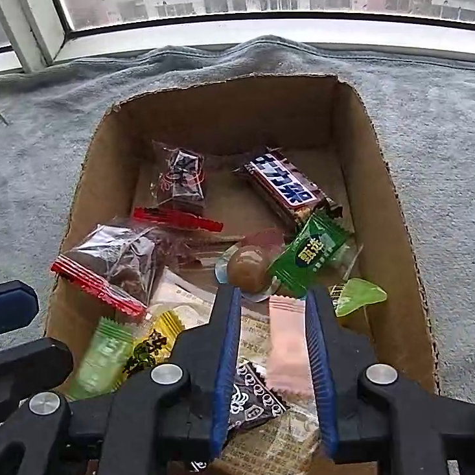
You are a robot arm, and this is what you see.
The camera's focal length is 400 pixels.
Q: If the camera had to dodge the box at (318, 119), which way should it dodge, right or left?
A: left
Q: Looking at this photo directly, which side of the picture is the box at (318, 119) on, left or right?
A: right
